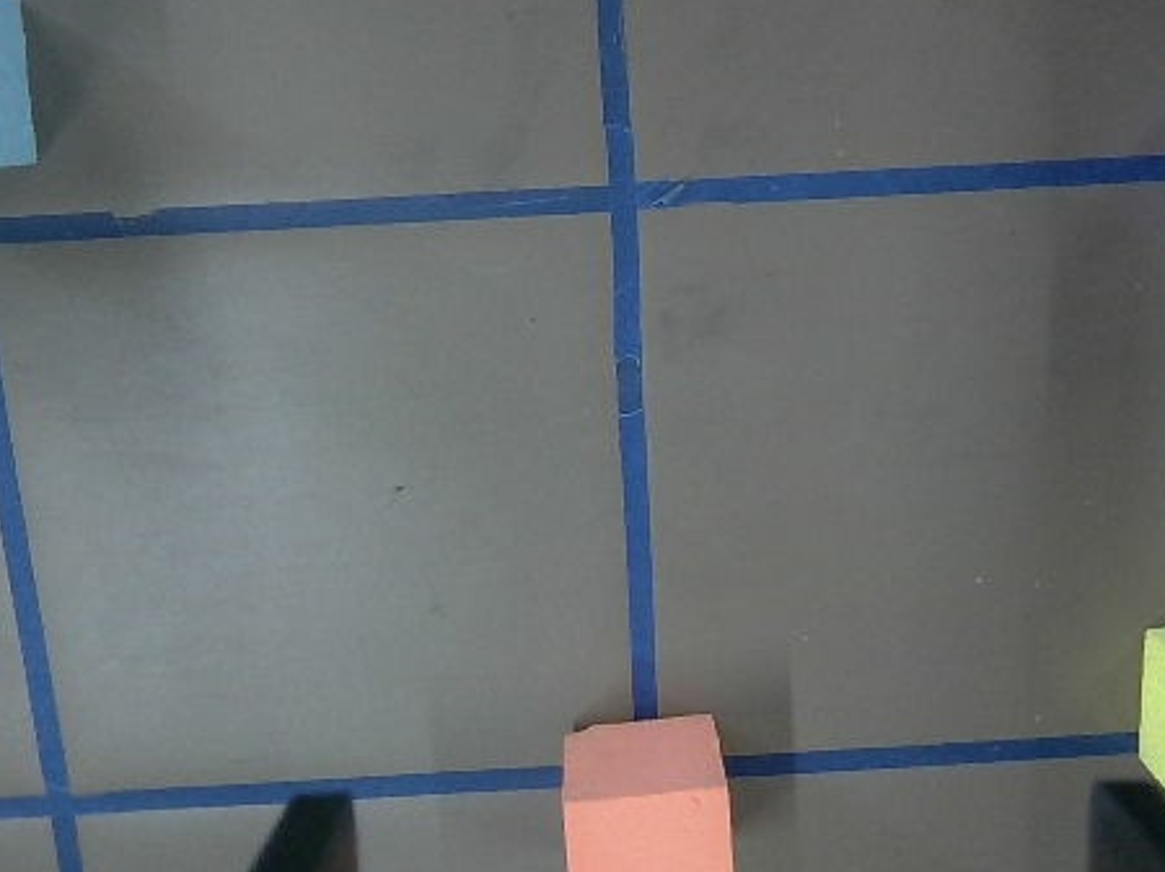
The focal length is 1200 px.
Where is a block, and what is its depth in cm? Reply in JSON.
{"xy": [648, 793], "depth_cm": 43.7}
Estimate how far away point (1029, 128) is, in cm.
44.8
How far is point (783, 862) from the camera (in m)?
0.511
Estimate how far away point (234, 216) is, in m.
0.449
